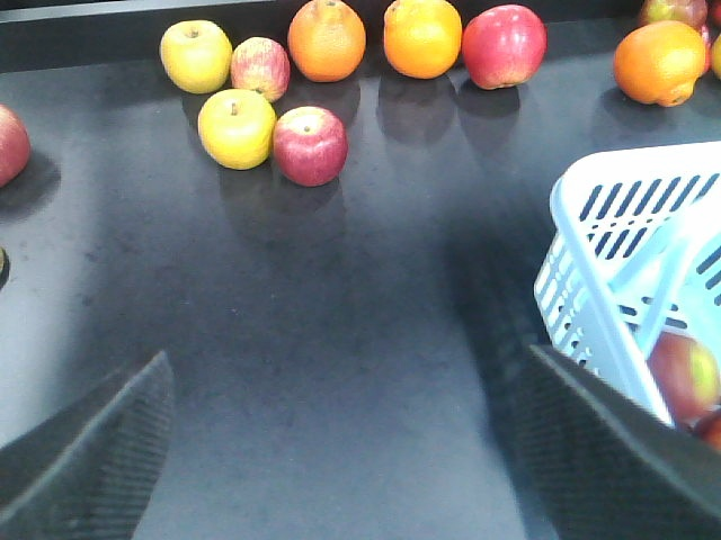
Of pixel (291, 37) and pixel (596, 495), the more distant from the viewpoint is pixel (291, 37).
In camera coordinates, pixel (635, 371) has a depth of 0.326 metres.
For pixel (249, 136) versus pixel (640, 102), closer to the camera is pixel (249, 136).
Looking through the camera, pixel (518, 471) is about 0.424 metres away.
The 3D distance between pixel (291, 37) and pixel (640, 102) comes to 0.420 metres.
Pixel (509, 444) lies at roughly 0.442 metres from the camera.
